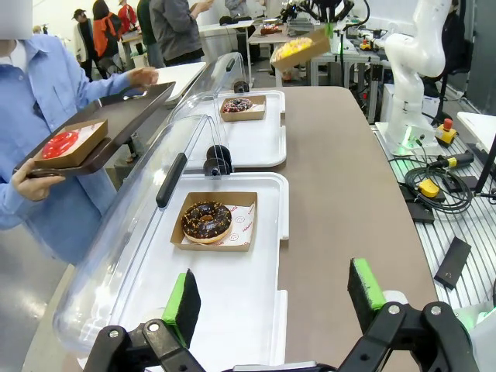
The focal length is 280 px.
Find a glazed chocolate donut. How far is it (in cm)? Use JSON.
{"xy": [205, 222], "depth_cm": 49.8}
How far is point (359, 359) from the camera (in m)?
0.07
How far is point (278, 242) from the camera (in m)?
0.46
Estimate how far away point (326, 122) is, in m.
0.80
